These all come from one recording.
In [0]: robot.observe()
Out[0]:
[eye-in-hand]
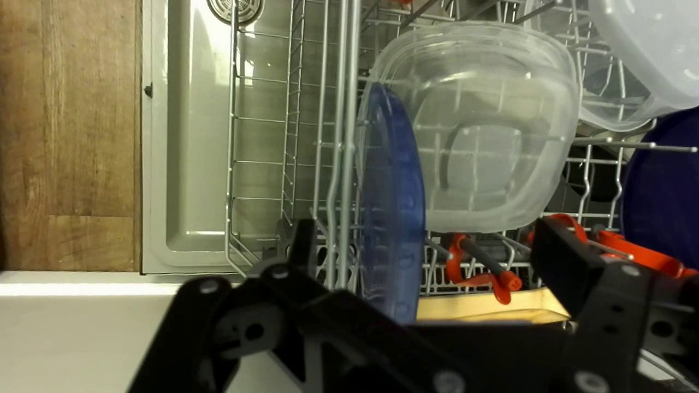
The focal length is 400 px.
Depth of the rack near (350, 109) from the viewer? approx. 0.197 m
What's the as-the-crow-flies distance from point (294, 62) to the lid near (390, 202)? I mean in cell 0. approx. 0.504 m
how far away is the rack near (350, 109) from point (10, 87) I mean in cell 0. approx. 0.814 m
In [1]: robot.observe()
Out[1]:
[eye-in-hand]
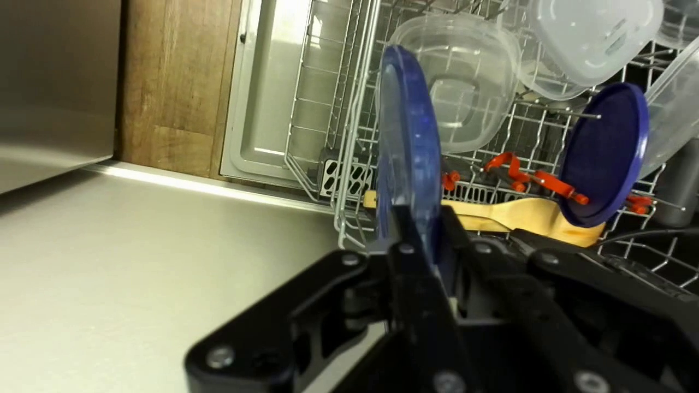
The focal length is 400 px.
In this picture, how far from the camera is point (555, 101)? approx. 0.573 m
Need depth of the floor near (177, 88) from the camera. approx. 1.004 m
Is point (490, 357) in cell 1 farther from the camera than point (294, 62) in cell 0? no
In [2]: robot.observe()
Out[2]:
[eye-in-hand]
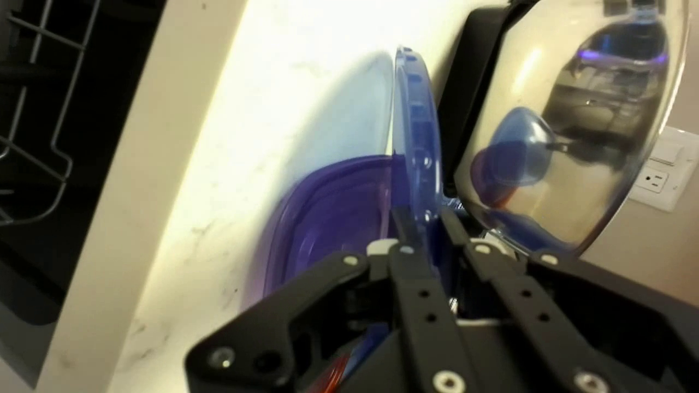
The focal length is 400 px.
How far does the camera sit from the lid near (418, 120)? approx. 0.170 m
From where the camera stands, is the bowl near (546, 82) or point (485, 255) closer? point (485, 255)
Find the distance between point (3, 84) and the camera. approx. 0.325 m
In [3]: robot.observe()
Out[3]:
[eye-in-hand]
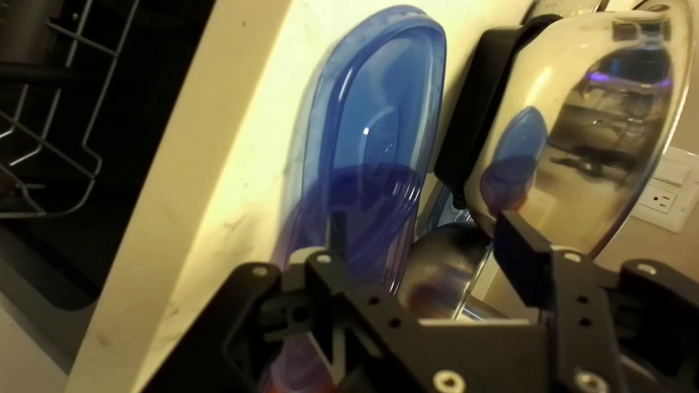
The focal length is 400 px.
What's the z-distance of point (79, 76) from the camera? approx. 0.352 m
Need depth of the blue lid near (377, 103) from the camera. approx. 0.248 m
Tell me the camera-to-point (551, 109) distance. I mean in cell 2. approx. 0.300 m
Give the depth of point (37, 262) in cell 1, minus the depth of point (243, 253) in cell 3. 0.343 m
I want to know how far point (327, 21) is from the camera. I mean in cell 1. approx. 0.810 m
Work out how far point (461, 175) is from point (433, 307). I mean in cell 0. approx. 0.144 m
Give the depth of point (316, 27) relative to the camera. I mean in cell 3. approx. 0.179 m
